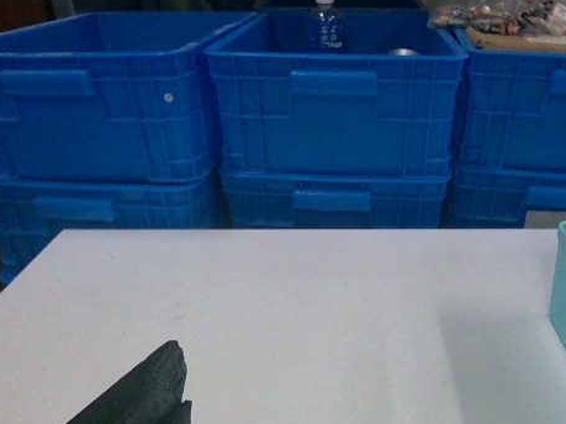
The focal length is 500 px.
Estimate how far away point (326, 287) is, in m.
0.537
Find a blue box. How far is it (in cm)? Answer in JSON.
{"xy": [262, 199], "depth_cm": 68.5}
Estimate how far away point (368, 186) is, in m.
0.667
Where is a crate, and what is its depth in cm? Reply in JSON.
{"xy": [364, 111], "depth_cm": 61.6}
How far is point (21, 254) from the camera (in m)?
0.691
